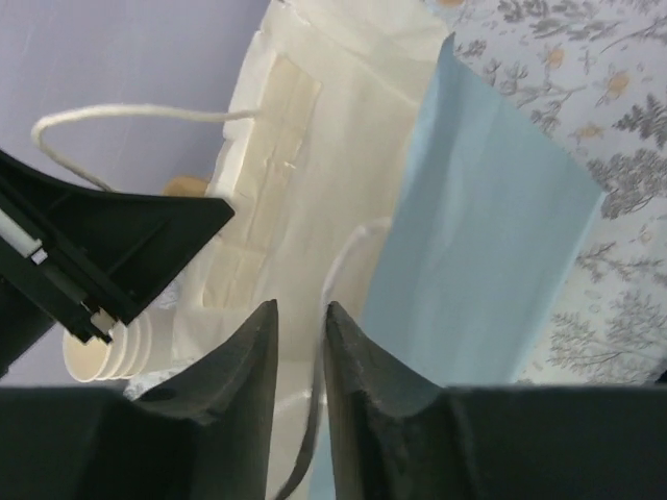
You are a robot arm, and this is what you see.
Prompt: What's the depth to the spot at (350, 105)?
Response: 0.270 metres

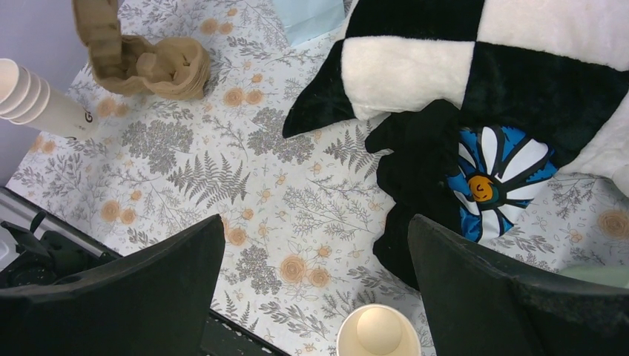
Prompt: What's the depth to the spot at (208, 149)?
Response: 0.570 metres

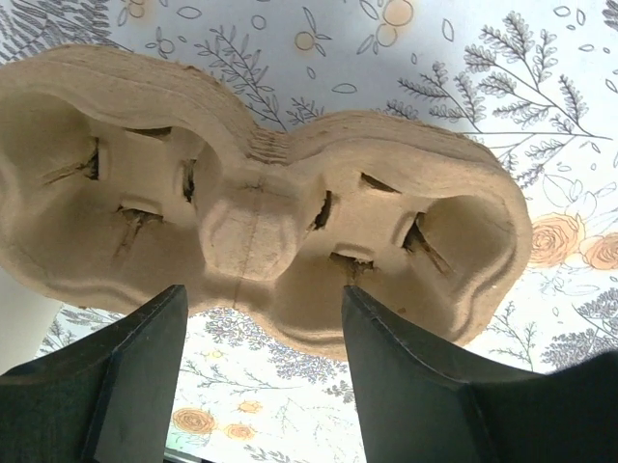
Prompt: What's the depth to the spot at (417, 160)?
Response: 0.143 metres

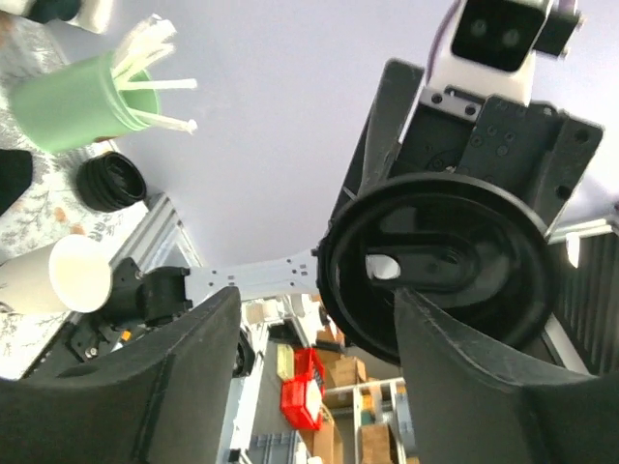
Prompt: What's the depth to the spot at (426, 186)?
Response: 0.138 metres

